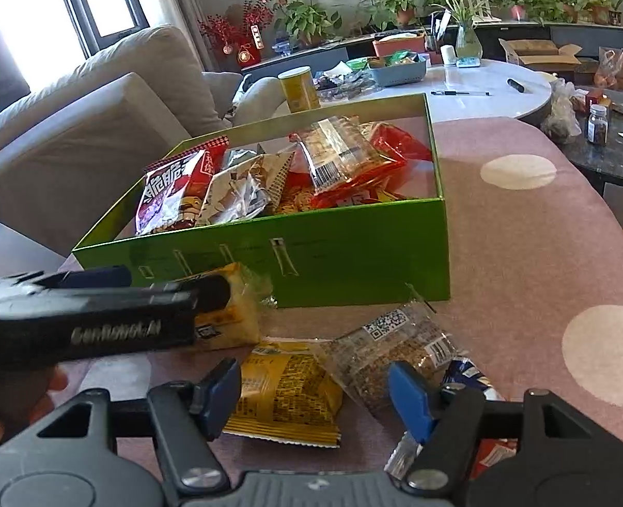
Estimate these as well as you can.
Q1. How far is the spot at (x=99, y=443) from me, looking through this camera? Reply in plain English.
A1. Close to 5.9 cm.

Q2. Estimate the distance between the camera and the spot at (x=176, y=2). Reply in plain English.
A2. About 182.8 cm from the camera.

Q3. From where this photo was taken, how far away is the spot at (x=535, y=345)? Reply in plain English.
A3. The depth is 16.5 cm.

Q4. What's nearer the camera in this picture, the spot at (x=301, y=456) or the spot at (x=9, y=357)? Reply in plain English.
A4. The spot at (x=9, y=357) is in front.

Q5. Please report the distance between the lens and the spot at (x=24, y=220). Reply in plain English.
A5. That's 67.1 cm.

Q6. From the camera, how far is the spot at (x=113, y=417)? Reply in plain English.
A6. Approximately 7.5 cm.

